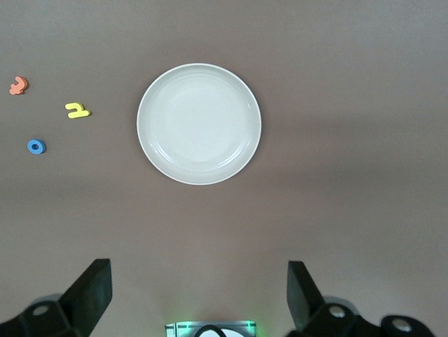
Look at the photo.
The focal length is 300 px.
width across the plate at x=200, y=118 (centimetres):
19.8
